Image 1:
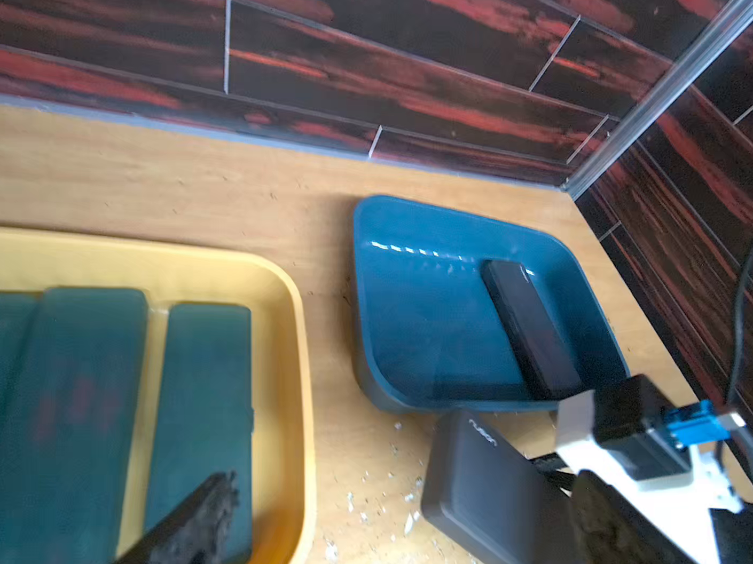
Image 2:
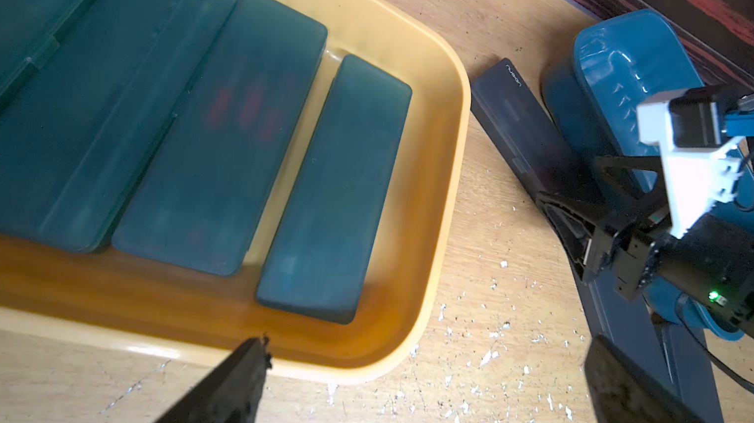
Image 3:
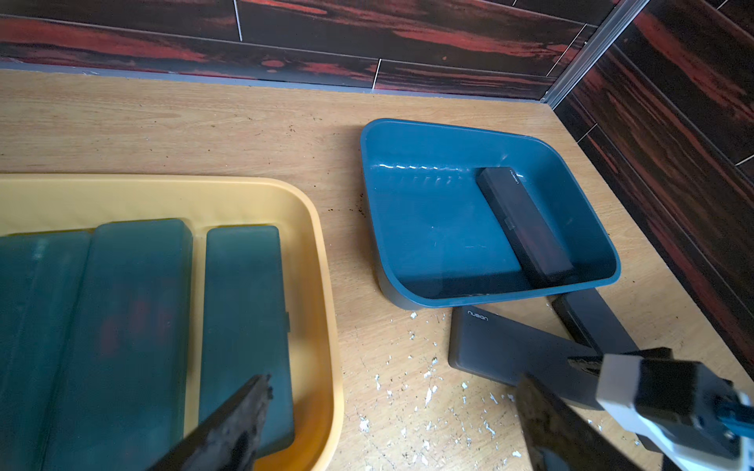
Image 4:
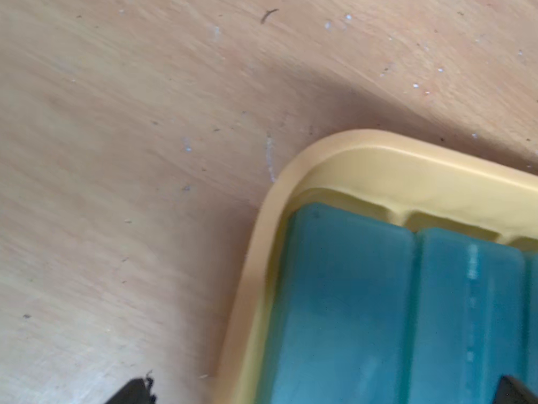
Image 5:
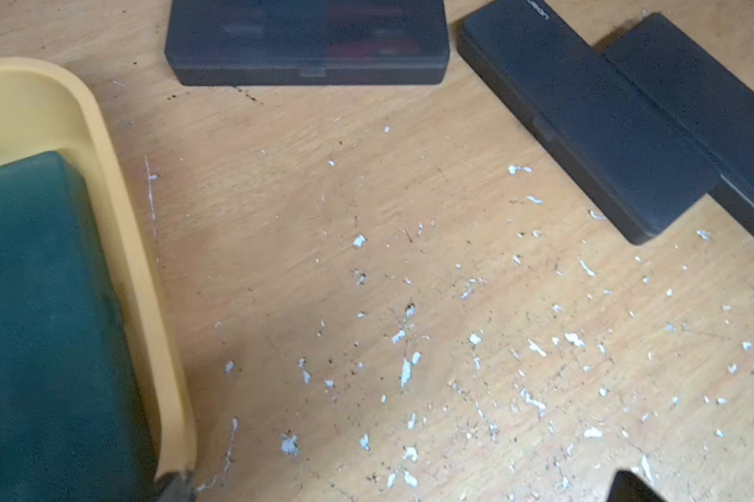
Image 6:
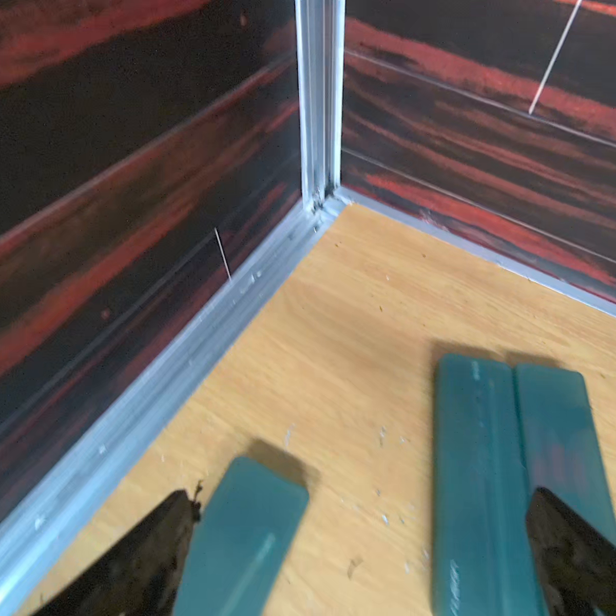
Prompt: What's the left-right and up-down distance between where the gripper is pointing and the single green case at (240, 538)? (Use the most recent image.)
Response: 0.079 m to the left, then 0.163 m down.

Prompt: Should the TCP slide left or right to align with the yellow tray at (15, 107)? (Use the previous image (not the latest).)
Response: Left.

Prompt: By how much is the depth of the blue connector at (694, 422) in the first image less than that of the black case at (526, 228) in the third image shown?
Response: 0.258 m.

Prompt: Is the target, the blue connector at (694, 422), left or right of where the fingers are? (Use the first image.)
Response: Right.

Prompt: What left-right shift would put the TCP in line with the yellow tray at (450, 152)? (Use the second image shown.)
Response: 0.026 m to the right.

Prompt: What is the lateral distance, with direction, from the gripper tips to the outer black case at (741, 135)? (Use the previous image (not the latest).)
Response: 0.242 m to the right.

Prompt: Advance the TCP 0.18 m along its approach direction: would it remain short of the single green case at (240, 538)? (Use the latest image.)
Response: No.

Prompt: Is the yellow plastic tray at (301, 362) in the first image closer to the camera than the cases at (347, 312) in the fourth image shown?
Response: No.

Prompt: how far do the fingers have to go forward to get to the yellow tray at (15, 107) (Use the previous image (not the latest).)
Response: 0.196 m.

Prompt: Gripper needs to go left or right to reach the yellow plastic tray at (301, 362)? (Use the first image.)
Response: Left.

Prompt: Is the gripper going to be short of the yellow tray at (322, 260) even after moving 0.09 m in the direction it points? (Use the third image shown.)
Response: Yes.

